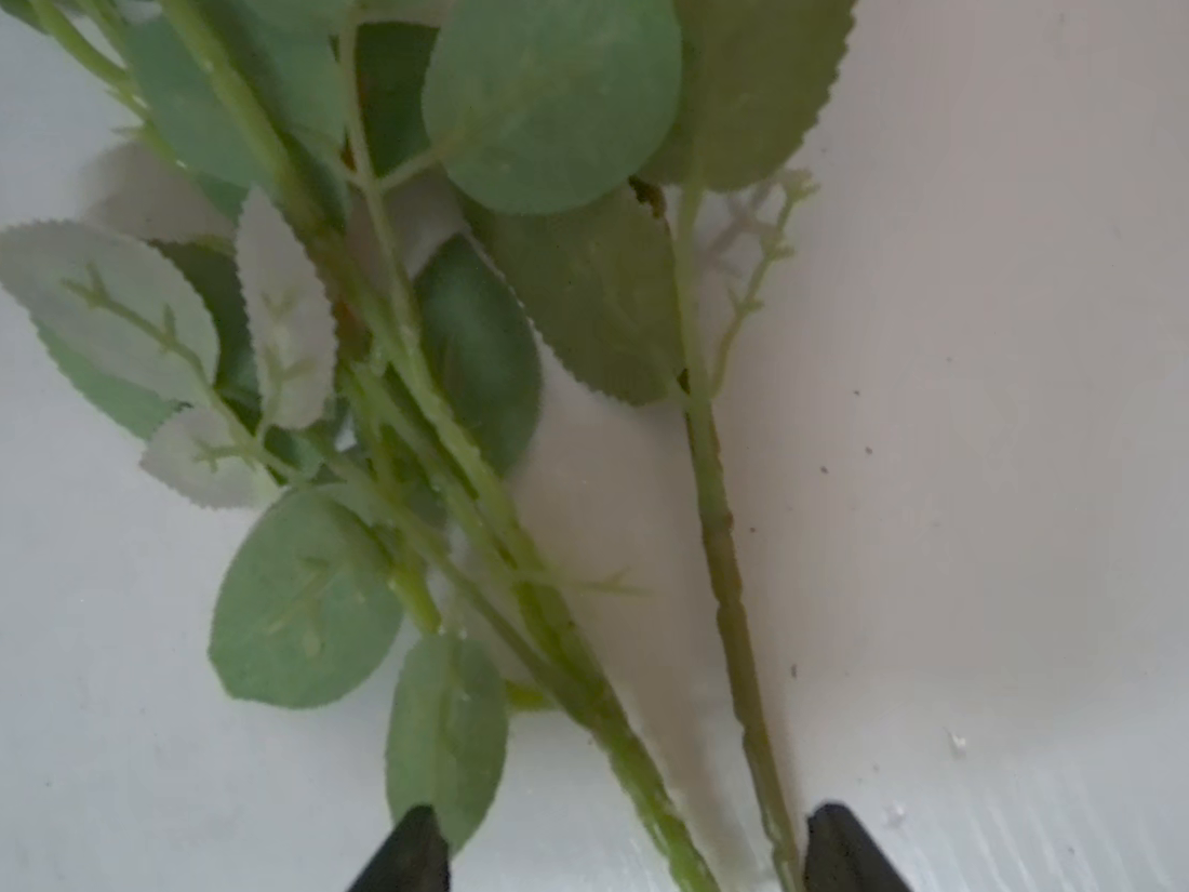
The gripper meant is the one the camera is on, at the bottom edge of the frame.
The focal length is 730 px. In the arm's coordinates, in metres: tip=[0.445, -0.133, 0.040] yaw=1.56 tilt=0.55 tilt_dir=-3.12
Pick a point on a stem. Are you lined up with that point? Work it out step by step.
Stem: at (715, 515)
Where the gripper would land: (617, 789)
Offset right in the picture ≈ 0.015 m
Offset up in the picture ≈ 0.040 m
Picture right, in the arm's axes = (cos(yaw), sin(yaw)) = (cos(1.56), sin(1.56)) = (0.011, 1.000)
Picture up, in the arm's axes = (-sin(yaw), cos(yaw)) = (-1.000, 0.011)
Move = offset right × picture right + offset up × picture up = 0.015 × (0.011, 1.000) + 0.040 × (-1.000, 0.011) = (-0.040, 0.015) m
New position = tip + move = (0.445, -0.133) + (-0.040, 0.015) = (0.405, -0.118) m
Distance to move = √((-0.040)² + 0.015²) = 0.043 m
Lined up (within 0.02 m)? 0.043 ≥ 0.02, so no
